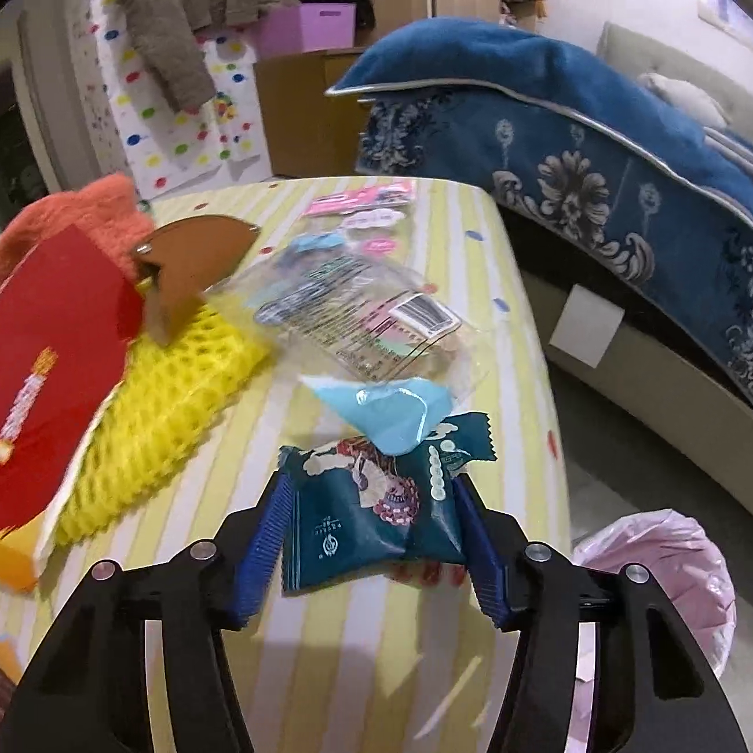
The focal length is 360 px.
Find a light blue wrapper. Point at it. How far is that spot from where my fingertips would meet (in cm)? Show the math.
Where the fingertips would meet: pixel (373, 492), depth ≈ 12.9 cm
Light blue wrapper: pixel (390, 412), depth ≈ 12.2 cm
Forward = object depth - fingertip depth = 12.2 - 12.9 = -0.7 cm
Right of the fingertips ≈ 0.6 cm
Down from the fingertips ≈ -3.0 cm
Total distance = √(forward² + right² + down²) = √((-0.7)² + 0.6² + (-3.0)²) = 3.1 cm
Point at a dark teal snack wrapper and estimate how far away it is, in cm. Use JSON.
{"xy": [372, 510], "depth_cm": 11.2}
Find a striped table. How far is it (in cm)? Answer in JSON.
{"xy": [424, 684], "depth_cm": 9.1}
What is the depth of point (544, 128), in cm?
27.8
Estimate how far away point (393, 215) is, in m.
0.240
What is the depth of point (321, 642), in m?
0.101
